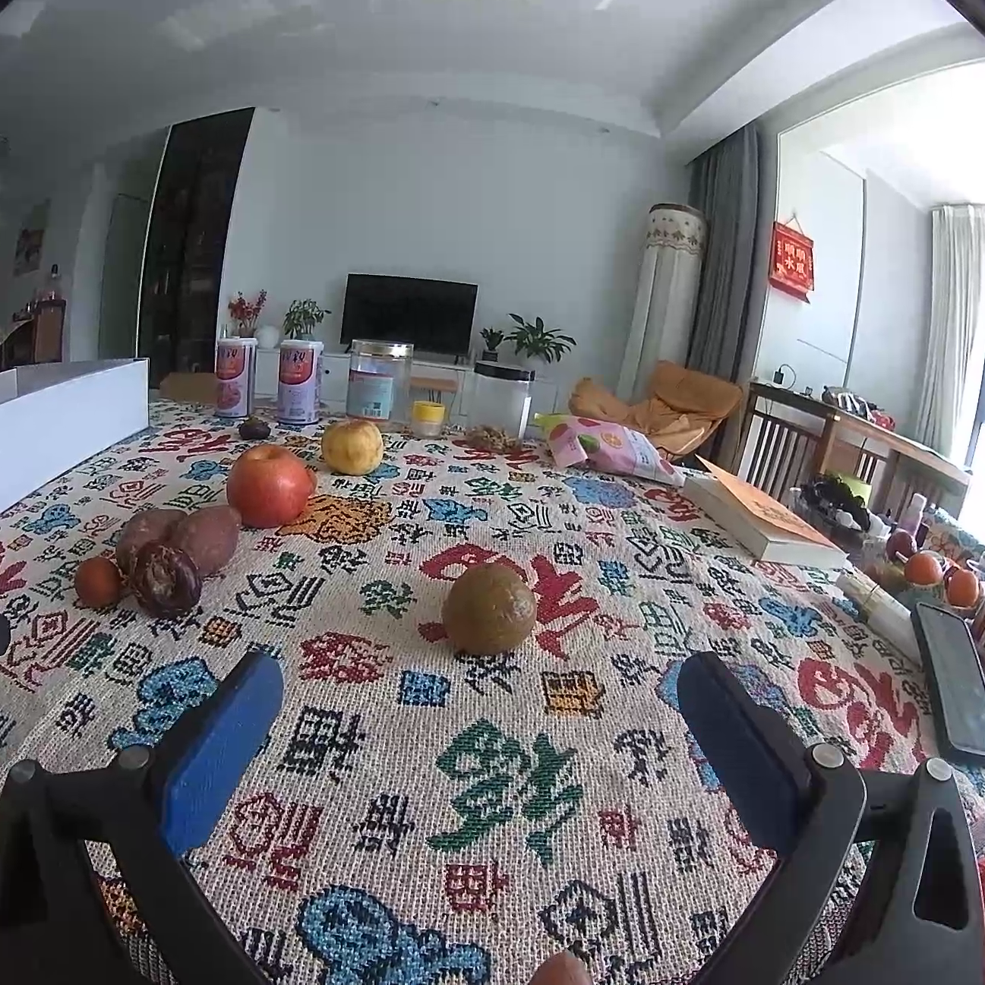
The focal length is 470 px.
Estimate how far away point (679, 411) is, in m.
2.27
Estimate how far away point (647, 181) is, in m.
2.46
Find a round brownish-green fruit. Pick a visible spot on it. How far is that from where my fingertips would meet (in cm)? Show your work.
Where the fingertips would meet: at (481, 649), depth: about 12.9 cm
Round brownish-green fruit: at (490, 609), depth: about 23.1 cm
Ahead = object depth - fingertip depth = 23.1 - 12.9 = 10.2 cm
Right of the fingertips: about 0.6 cm
Down from the fingertips: about 0.8 cm
Total distance = sqrt(ahead^2 + right^2 + down^2) = sqrt(10.2^2 + 0.6^2 + 0.8^2) = 10.2 cm
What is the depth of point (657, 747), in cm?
19.3
